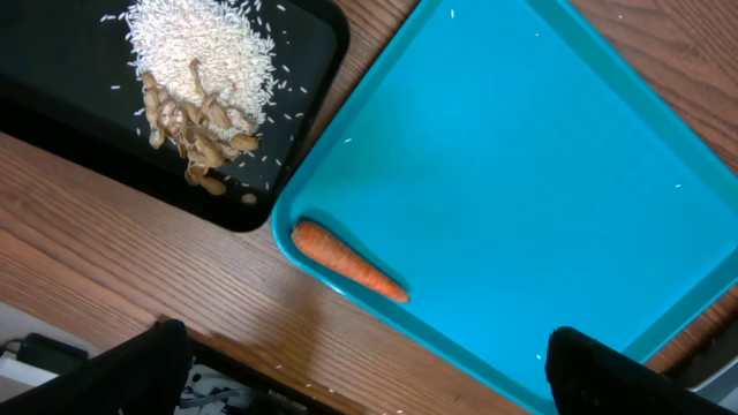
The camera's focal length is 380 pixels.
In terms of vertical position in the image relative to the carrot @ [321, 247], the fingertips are further down.
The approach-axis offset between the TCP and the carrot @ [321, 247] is 203 millimeters.
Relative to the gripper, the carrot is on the left.
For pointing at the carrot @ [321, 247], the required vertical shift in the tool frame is down.
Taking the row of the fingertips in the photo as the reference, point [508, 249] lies above it.
